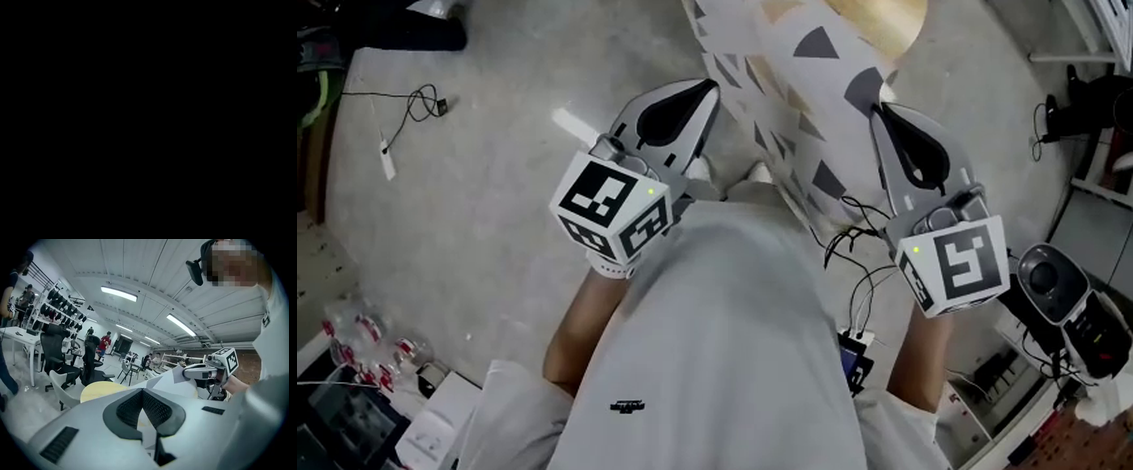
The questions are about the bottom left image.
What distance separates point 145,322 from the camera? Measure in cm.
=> 317.5 cm
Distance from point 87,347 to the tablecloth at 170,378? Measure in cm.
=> 115.7 cm
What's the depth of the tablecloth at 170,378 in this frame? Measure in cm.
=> 17.6 cm
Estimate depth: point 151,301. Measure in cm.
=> 182.0 cm
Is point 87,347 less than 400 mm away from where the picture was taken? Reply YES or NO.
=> NO
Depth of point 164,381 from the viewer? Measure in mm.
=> 171 mm
